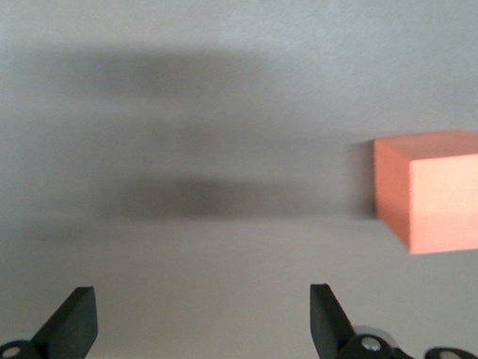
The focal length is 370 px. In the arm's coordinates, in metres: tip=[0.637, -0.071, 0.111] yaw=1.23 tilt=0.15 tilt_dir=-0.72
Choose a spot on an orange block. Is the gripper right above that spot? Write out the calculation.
Orange block: pixel (448, 186)
Where the gripper would land: (220, 198)
Offset right in the image ≈ 0.135 m
Offset up in the image ≈ 0.030 m
Image right, in the arm's axes = (cos(yaw), sin(yaw)) = (cos(1.23), sin(1.23)) = (0.334, 0.942)
Image up, in the arm's axes = (-sin(yaw), cos(yaw)) = (-0.942, 0.334)
Move = offset right * image right + offset up * image up = 0.135 * (0.334, 0.942) + 0.030 * (-0.942, 0.334) = (0.017, 0.137) m
New position = tip + move = (0.637, -0.071) + (0.017, 0.137) = (0.654, 0.066) m
Distance to move = sqrt(0.017^2 + 0.137^2) = 0.138 m
Lined up (within 0.02 m)? 0.138 >= 0.02, so no
